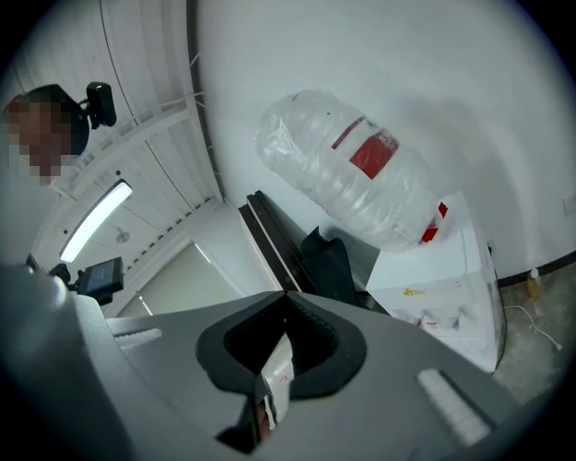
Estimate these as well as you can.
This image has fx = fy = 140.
| the point at (265, 248) depth (from camera) | 1.33 meters |
| the point at (229, 250) depth | 2.39 meters |
| sensor-to-point at (298, 179) distance | 0.34 meters |
| the point at (204, 241) camera distance | 2.36 meters |
| line length the point at (298, 179) to the point at (237, 275) | 2.32 meters |
| nearest to cam (the point at (225, 291)|the point at (326, 153)) | the point at (326, 153) |
